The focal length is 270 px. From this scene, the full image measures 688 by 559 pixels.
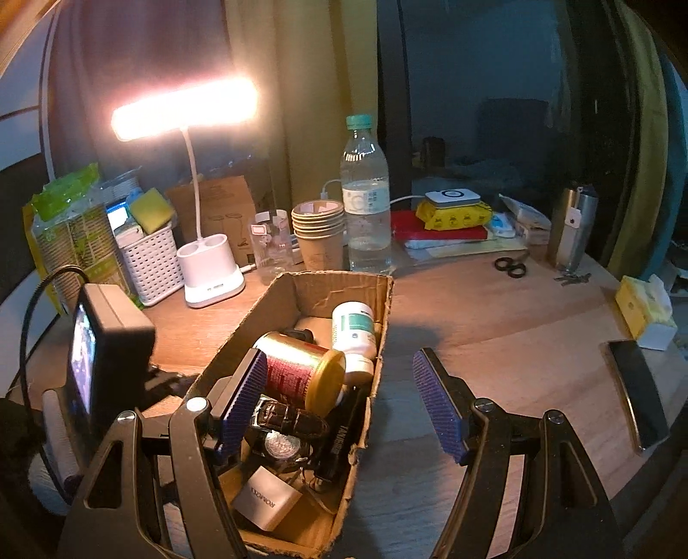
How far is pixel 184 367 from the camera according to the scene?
0.269m

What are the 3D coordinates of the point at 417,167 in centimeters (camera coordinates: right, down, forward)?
(18.5, -27.3, 57.5)

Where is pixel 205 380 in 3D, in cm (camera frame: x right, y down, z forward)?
(-10.6, 7.8, 17.8)

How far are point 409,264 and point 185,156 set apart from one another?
492 mm

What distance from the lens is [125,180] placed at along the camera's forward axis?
16.59 inches

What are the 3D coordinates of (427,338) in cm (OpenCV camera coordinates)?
(9.9, 6.5, 28.8)

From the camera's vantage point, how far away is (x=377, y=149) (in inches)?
11.93

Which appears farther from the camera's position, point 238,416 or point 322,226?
point 322,226

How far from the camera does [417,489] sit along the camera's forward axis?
0.150m

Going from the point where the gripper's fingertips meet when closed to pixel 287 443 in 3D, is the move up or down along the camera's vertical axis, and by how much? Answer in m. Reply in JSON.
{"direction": "down", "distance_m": 0.083}

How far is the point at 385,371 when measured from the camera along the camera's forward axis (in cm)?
25.7

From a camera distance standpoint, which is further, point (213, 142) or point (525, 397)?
point (213, 142)

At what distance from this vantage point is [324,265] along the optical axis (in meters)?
0.376

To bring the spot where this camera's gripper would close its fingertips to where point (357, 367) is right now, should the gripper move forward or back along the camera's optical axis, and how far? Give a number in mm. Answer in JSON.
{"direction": "forward", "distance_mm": 86}

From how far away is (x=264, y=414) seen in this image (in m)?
0.152

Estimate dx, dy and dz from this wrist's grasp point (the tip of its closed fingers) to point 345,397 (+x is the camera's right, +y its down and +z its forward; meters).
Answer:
(0.004, 0.059, 0.075)

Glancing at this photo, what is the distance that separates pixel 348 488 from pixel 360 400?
95 millimetres

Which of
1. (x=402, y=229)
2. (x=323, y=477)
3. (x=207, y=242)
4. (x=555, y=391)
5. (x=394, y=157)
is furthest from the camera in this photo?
(x=394, y=157)

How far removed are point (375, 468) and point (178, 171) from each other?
1.976ft

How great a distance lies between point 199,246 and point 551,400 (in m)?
0.518

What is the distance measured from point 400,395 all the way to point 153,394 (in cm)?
21.8

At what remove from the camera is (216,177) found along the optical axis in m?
0.361

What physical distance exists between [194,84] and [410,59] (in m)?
0.503

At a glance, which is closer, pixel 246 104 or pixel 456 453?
pixel 456 453

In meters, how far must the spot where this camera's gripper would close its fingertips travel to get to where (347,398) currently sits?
0.095

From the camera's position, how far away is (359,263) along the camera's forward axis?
15.25 inches

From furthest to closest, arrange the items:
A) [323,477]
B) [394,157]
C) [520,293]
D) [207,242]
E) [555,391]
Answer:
[394,157]
[207,242]
[520,293]
[555,391]
[323,477]
